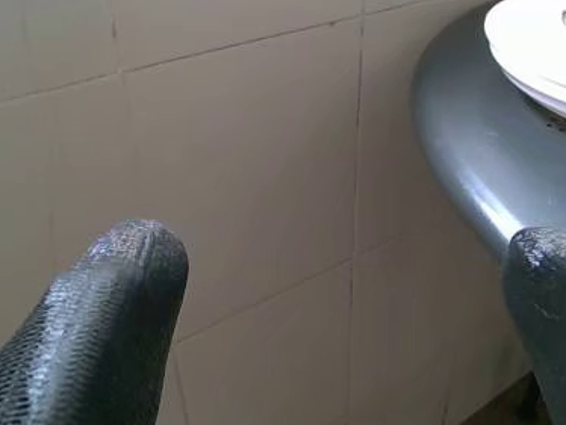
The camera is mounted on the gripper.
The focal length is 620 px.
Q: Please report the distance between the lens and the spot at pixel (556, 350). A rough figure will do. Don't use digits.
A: Nine centimetres.
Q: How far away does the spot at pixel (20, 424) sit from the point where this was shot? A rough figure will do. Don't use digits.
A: Six centimetres.
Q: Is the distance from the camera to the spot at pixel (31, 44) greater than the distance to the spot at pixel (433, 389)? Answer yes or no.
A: No.
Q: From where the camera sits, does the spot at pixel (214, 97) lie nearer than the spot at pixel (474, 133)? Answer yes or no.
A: No.
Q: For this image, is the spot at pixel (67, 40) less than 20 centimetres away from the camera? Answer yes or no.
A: No.
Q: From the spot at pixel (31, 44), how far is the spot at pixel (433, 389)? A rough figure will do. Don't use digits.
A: Seventy centimetres.
